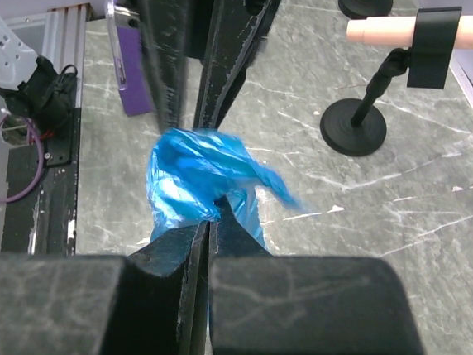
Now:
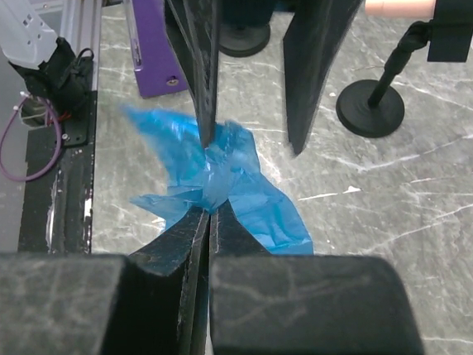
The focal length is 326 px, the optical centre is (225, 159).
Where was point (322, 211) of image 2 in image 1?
[306, 231]
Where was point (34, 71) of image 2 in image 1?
[13, 92]
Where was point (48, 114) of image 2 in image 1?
[30, 133]
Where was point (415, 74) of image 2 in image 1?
[396, 93]
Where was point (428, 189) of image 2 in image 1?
[410, 208]
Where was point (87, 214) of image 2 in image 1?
[70, 236]
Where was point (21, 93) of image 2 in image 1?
[2, 110]
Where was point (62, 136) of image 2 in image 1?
[44, 156]
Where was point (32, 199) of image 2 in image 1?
[13, 220]
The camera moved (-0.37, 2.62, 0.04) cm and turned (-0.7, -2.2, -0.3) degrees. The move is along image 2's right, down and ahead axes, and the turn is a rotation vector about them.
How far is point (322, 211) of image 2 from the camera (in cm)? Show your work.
In image 1: (306, 231)
Lens distortion: small
Without the rotation = (306, 231) rotated by (0.7, 2.2, 0.3) degrees = (319, 228)
Disparity in y = 228 - 211 = 17 px
Pixels from centre = 228 - 159 = 69 px
Depth = (focal length * move down - pixels from centre * move ahead) / disparity = (326 * 2.62 - 69 * 0.04) / 17 = (854.12 - 2.76) / 17 = 851.36 / 17 = 50.1 cm
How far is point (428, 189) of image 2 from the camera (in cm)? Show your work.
In image 1: (410, 208)
Lens distortion: small
Without the rotation = (410, 208) rotated by (0.7, 2.2, 0.3) degrees = (426, 206)
Disparity in y = 206 - 189 = 17 px
Pixels from centre = 206 - 159 = 47 px
Depth = (focal length * move down - pixels from centre * move ahead) / disparity = (326 * 2.62 - 47 * 0.04) / 17 = (854.12 - 1.88) / 17 = 852.24 / 17 = 50.1 cm
